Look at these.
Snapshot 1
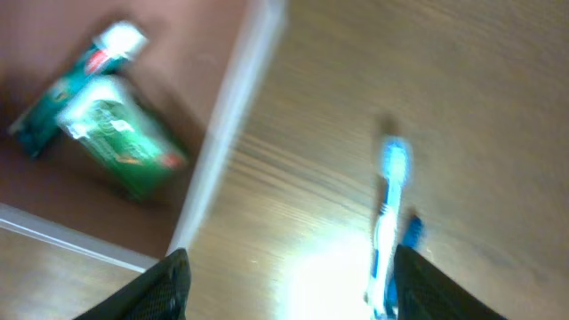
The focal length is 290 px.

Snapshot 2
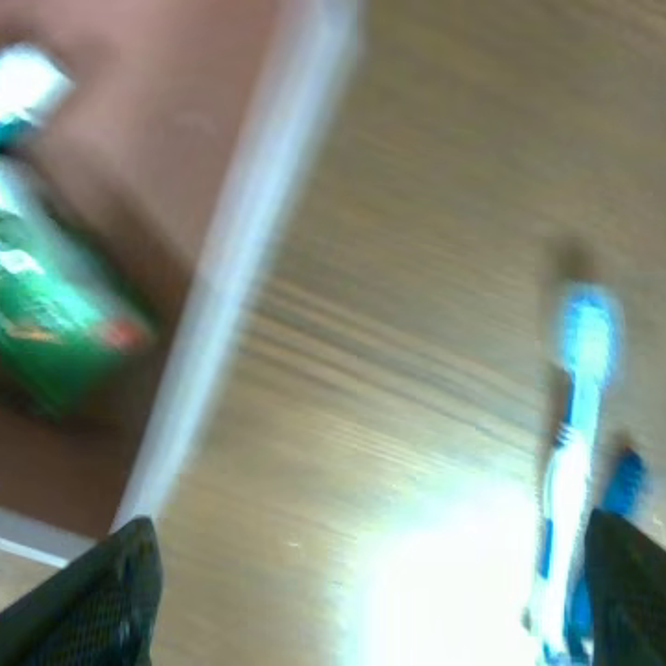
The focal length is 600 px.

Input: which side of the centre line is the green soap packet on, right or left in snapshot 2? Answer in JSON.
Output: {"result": "left"}
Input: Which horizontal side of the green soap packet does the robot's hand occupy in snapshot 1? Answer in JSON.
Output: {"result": "right"}
